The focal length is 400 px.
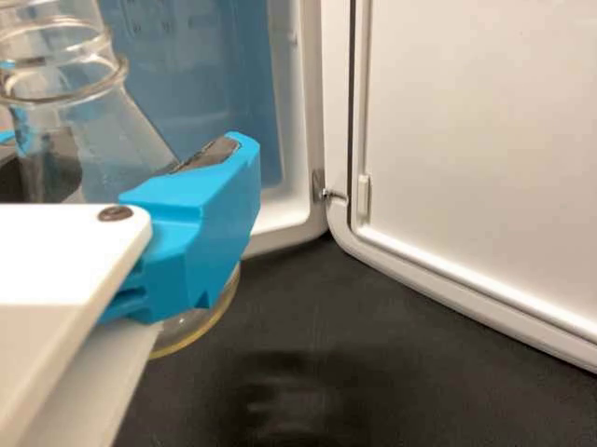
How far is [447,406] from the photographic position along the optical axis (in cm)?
24.8

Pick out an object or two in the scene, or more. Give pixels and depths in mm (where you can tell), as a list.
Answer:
- flask [64, 121]
- blue chamber [196, 74]: 479 mm
- door [475, 140]: 254 mm

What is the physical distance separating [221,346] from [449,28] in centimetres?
25.8

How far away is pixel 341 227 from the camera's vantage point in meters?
0.366

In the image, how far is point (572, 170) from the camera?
221 millimetres

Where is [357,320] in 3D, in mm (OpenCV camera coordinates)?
(48, 74, 311)

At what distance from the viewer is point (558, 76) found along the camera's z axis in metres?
0.210

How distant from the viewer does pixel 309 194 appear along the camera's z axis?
0.373 m

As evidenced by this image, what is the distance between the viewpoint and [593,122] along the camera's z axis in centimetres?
20.6

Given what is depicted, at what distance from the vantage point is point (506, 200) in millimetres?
254

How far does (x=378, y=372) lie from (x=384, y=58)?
21.2 cm

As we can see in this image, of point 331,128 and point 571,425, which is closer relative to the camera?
point 571,425

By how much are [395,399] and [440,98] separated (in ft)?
0.629

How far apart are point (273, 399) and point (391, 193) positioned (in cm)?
17.2

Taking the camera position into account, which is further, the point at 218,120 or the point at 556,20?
the point at 218,120

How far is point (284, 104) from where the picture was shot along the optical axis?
0.373 m

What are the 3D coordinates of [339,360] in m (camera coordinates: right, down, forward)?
(0.031, 0.095, 0.281)

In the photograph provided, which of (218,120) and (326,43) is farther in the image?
(218,120)
